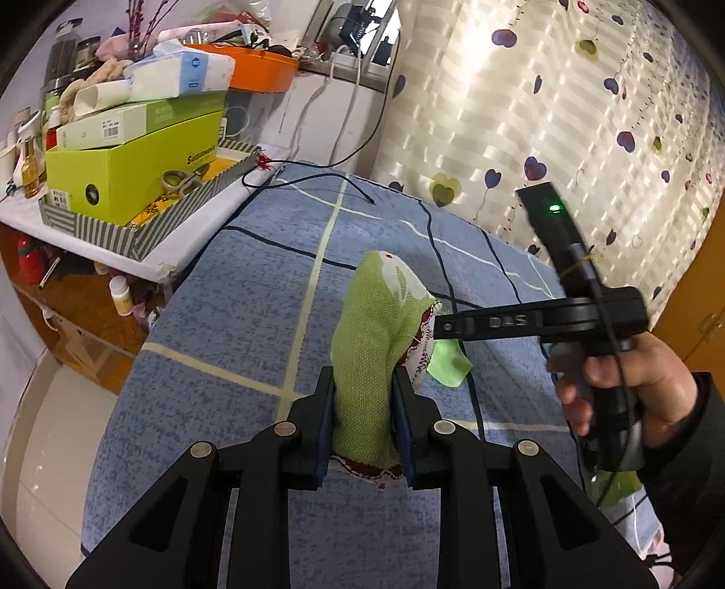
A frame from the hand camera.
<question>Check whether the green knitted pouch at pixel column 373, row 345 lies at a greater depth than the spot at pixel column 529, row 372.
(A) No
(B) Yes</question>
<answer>(A) No</answer>
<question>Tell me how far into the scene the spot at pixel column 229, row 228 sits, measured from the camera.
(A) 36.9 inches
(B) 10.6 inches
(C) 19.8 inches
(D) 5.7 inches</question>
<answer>(B) 10.6 inches</answer>
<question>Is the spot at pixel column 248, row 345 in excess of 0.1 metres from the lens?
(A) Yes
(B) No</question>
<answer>(A) Yes</answer>
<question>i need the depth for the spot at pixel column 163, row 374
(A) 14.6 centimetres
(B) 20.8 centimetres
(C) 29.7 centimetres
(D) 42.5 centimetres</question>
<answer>(A) 14.6 centimetres</answer>
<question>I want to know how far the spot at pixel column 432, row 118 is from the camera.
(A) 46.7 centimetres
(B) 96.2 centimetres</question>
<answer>(A) 46.7 centimetres</answer>
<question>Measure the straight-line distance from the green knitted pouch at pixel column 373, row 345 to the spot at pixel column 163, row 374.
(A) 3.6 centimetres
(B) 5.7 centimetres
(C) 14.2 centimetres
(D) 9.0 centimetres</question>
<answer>(C) 14.2 centimetres</answer>
